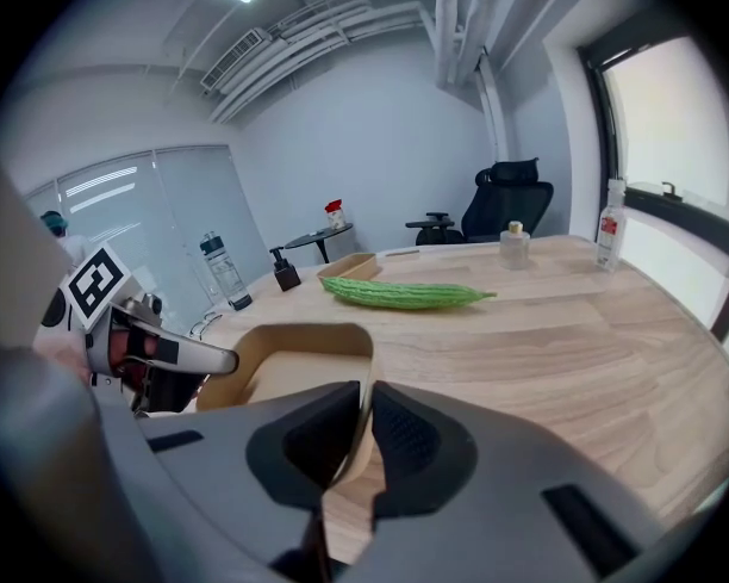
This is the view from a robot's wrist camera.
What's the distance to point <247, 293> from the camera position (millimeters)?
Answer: 544
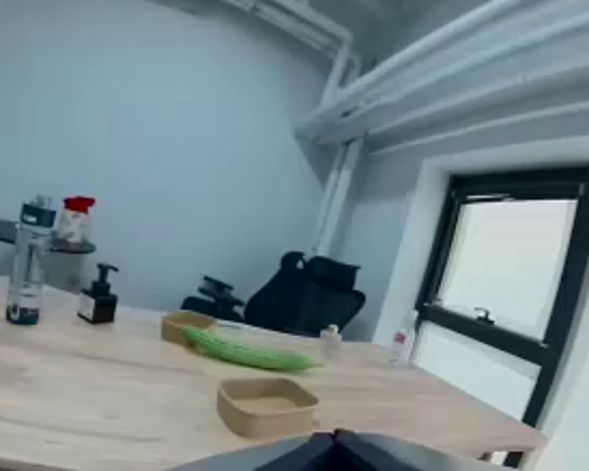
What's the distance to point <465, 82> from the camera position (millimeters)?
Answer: 1331
